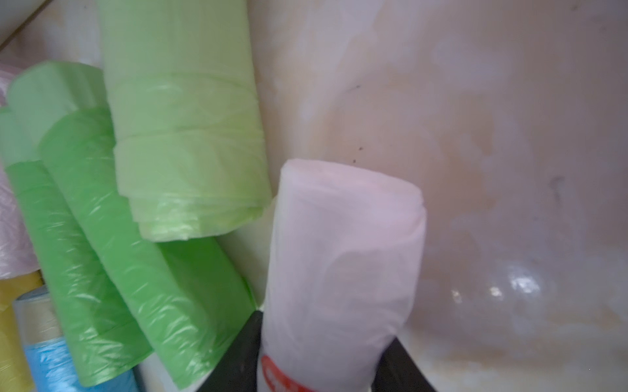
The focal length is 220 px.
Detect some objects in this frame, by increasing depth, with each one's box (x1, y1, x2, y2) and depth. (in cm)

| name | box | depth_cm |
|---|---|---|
| green plastic bag roll | [98, 0, 271, 242] | 7.2 |
| green plastic bag roll | [8, 62, 254, 387] | 9.4 |
| green plastic bag roll | [0, 107, 152, 386] | 11.7 |

